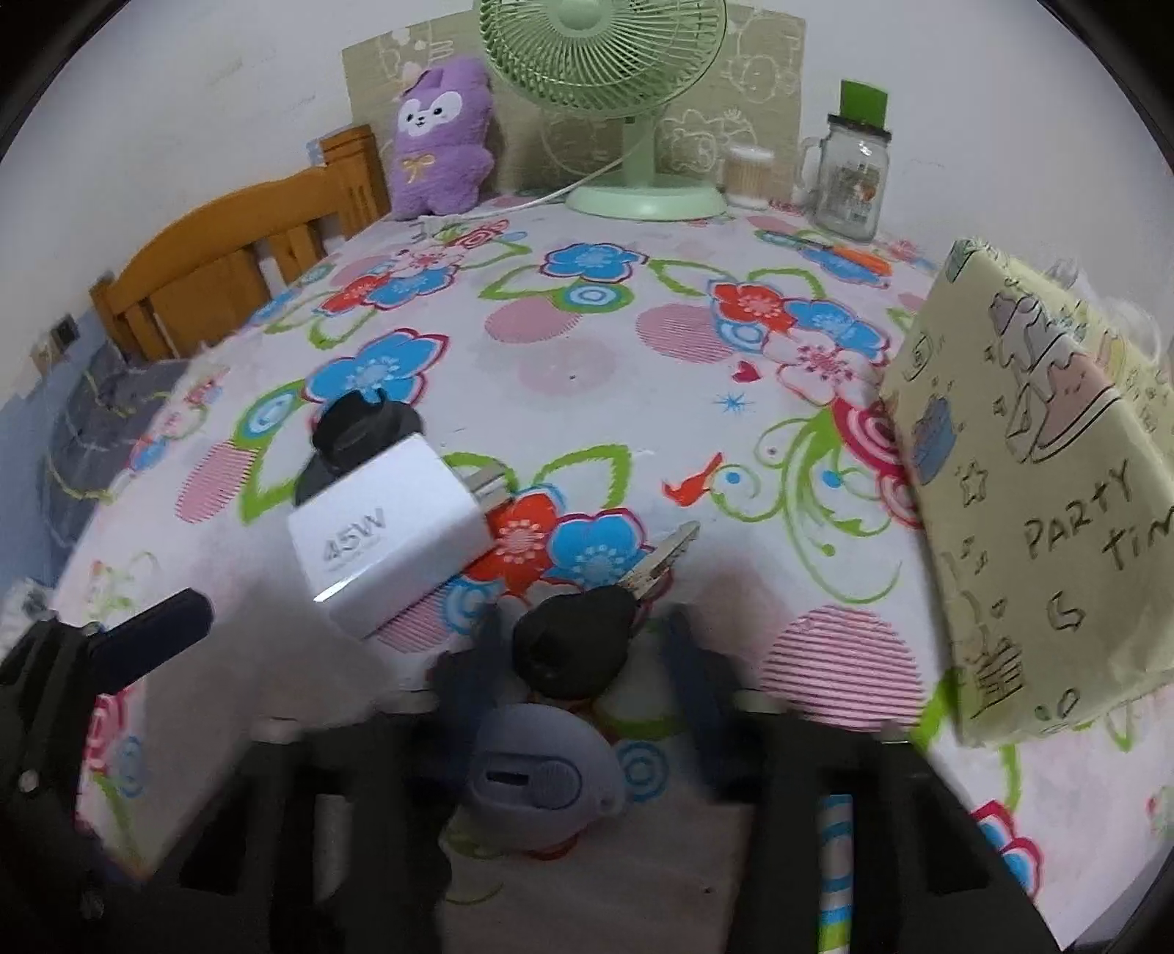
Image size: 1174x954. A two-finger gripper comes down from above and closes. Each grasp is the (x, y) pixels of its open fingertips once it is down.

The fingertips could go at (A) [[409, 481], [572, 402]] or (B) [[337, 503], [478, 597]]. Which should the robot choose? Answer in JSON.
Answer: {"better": "B", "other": "finger_hits_object"}

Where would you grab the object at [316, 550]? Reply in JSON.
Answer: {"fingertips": [[296, 558], [457, 462]]}

